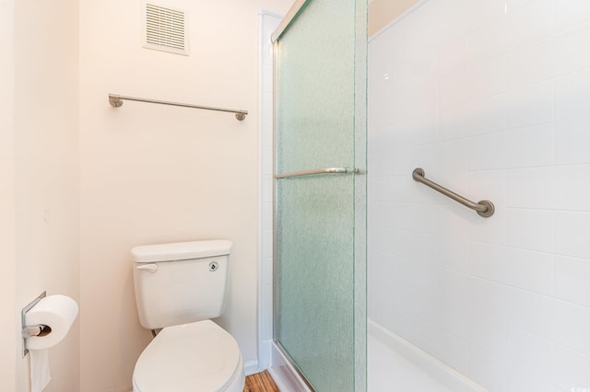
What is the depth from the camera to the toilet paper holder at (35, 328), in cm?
78.5
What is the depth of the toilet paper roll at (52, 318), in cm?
79.9
